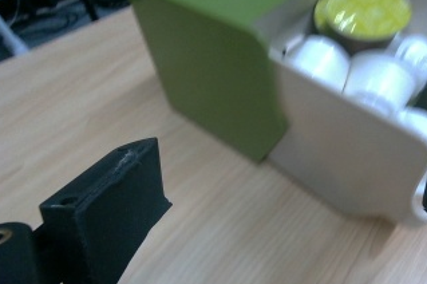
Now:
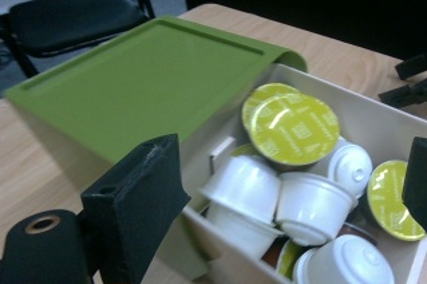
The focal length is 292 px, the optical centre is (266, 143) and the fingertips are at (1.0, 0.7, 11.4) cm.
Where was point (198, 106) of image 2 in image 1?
out of view
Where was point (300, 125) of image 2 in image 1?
[374, 9]
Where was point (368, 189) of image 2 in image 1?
out of view
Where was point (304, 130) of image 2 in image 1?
[377, 13]
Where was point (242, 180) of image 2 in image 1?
[317, 55]
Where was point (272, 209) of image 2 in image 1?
[342, 83]
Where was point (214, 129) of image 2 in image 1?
[289, 22]
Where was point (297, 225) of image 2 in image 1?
[365, 96]
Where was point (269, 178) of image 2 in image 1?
[341, 57]
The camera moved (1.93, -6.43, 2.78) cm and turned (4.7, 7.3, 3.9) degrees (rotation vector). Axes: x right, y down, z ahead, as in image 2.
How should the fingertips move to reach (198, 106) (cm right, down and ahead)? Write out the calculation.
Same point in image 1: out of view, so can't triangulate
Estimated depth ≈ 17.0 cm
Right of the camera = (x − centre x) × depth ÷ focal length = (198 − 266) × 17.0 ÷ 292 = -4.0 cm
Down from the camera = (y − centre y) × depth ÷ focal length = (106 − 143) × 17.0 ÷ 292 = -2.2 cm
Offset = (right, down, depth) − fingertips = (-4.0, -2.2, 17.0) − (1.0, 0.7, 11.4) = (-5.0, -2.9, 5.6) cm
If I closed now, would that point be between the fingertips? no
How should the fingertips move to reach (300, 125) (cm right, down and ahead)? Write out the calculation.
Same point in image 1: (374, 9)
Lens distortion: small
Corrected for the turn = (374, 9) rotated by (-4.7, -7.3, -3.9) degrees = (323, 36)
Disparity in y = 36 − 125 = -89 px
Pixels from centre = 36 − 143 = -107 px
Depth = (focal length × move down − pixels from centre × move ahead) ÷ disparity = (292 × (-6.43) − (-107) × 2.78) ÷ (-89) = (-1877.56 − (-297.46)) ÷ (-89) = -1580.1 ÷ (-89) = 17.8 cm
Right of the camera = (x − centre x) × depth ÷ focal length = (300 − 266) × 17.8 ÷ 292 = 2.1 cm
Down from the camera = (y − centre y) × depth ÷ focal length = (125 − 143) × 17.8 ÷ 292 = -1.1 cm
Offset = (right, down, depth) − fingertips = (2.1, -1.1, 17.8) − (1.0, 0.7, 11.4) = (1.1, -1.8, 6.4) cm
If I closed now, would that point be between the fingertips? no
